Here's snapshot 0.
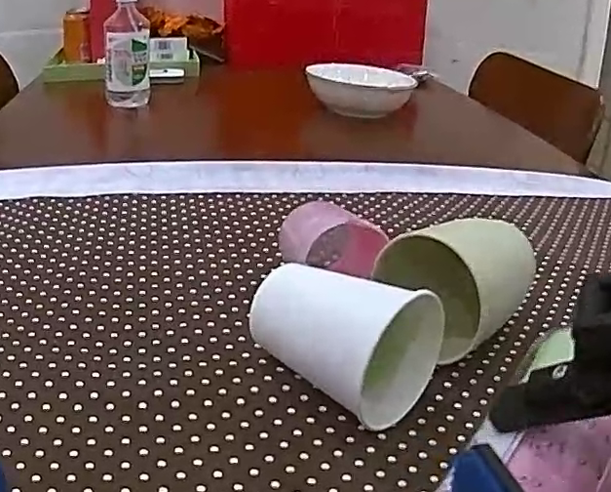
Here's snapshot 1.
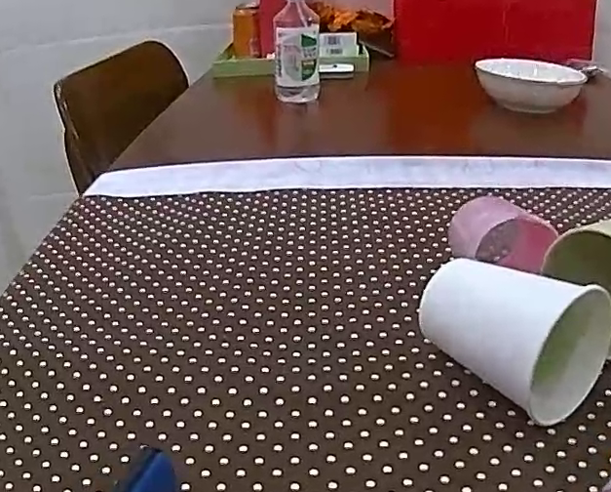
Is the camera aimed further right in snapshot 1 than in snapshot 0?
no

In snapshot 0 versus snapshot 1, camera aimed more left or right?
right

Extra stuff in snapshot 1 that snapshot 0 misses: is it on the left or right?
left

